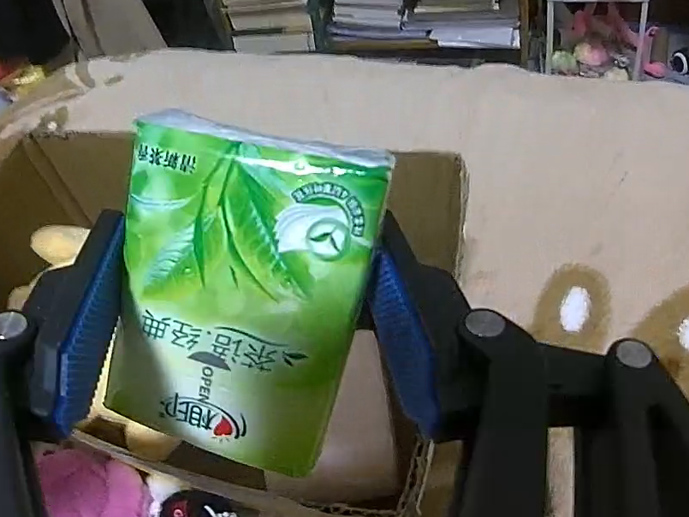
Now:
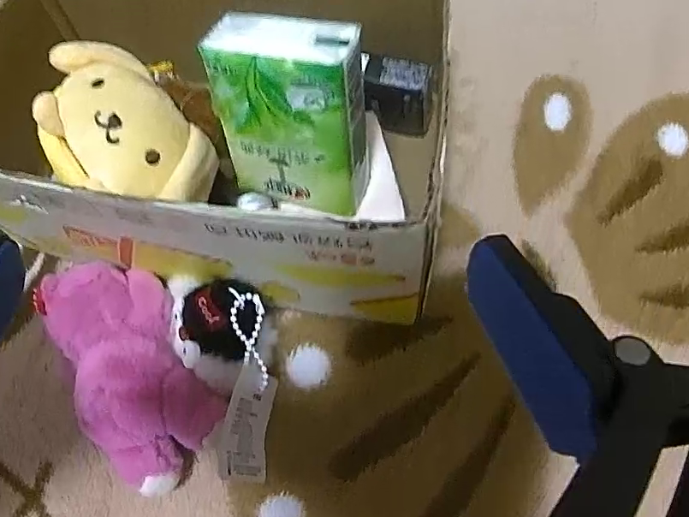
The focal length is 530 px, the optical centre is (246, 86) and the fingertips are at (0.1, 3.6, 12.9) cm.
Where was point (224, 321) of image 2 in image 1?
out of view
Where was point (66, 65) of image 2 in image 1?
[49, 255]
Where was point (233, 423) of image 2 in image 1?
out of view
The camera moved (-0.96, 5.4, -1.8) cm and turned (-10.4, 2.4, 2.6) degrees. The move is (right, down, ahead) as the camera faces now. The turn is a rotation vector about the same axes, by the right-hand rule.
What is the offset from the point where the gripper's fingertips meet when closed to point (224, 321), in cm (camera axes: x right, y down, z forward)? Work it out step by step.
Match in image 1: out of view, so can't triangulate
Estimated depth ≈ 20.4 cm
Right of the camera ≈ -0.9 cm
Down from the camera ≈ 9.7 cm
Offset = (right, down, depth) - fingertips = (-0.9, 9.7, 20.4) - (0.1, 3.6, 12.9) = (-1.0, 6.1, 7.5) cm
Between the fingers? no
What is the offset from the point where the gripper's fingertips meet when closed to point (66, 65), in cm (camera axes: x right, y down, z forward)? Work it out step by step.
Match in image 1: (49, 255)
Lens distortion: too large to triangulate
Estimated depth ≈ 25.6 cm
Right of the camera ≈ -9.1 cm
Down from the camera ≈ -1.1 cm
Offset = (right, down, depth) - fingertips = (-9.1, -1.1, 25.6) - (0.1, 3.6, 12.9) = (-9.2, -4.7, 12.7) cm
Between the fingers? no
